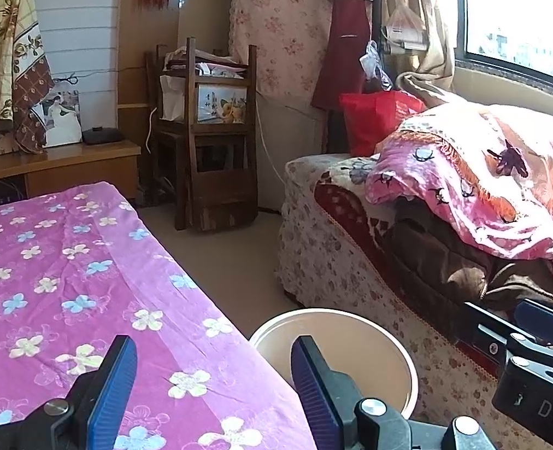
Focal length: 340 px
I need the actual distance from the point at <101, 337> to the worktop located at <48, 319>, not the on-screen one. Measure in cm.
~7.8 cm.
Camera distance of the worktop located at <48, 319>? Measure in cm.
~31.9 cm.
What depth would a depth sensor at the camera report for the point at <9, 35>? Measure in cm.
~94.2 cm.
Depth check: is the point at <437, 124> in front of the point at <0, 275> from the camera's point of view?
No.
